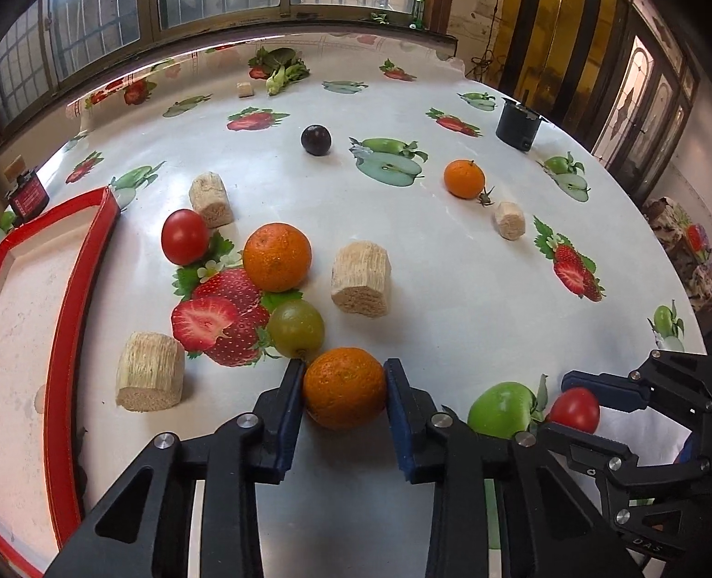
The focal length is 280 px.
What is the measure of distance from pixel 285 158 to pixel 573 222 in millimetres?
300

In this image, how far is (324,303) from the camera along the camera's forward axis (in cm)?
15.1

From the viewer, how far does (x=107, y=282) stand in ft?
0.460

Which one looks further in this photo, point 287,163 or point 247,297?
point 287,163

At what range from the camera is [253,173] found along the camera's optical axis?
213 mm

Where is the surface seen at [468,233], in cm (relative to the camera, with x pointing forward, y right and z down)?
(19.6, 8.3, -4.1)

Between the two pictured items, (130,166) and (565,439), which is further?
(130,166)

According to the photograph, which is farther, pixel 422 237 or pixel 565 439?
pixel 422 237

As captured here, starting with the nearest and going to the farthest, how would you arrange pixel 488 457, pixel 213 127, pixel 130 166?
pixel 488 457, pixel 130 166, pixel 213 127

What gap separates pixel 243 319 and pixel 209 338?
21 mm

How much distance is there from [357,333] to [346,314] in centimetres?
1.2

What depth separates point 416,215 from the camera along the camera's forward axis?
20.0cm

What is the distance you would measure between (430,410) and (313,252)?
116mm

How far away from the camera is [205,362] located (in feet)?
0.405

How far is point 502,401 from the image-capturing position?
0.127m

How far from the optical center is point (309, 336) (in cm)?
12.2

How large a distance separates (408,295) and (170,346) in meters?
0.125

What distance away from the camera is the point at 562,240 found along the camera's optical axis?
0.211 m

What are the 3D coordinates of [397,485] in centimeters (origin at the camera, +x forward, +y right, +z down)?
(10.2, 1.9, 8.5)

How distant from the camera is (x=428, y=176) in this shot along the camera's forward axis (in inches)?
9.21

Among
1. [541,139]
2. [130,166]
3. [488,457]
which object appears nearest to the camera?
[488,457]

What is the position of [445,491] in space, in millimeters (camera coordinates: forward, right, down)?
(51, 21, 46)

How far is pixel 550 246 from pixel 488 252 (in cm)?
7.7
